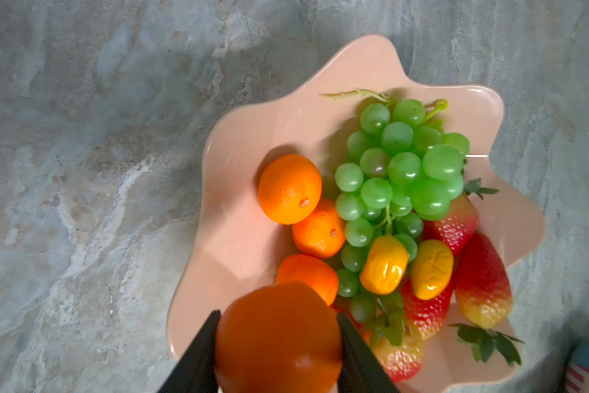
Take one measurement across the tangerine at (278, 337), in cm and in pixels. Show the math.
Real size ≈ 3.8 cm
Opposite edges: (216, 337), (341, 337)
Size in pixels = 341 - 216 = 125 px
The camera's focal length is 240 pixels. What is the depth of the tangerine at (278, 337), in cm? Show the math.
Distance from the camera = focal length · real size / size in pixels = 240 · 3.8 / 125 = 7.3 cm
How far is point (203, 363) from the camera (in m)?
0.07
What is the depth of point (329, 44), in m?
0.20
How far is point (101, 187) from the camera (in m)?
0.16
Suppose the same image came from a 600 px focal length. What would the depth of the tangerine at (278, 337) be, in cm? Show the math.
Distance from the camera = focal length · real size / size in pixels = 600 · 3.8 / 125 = 18.2 cm
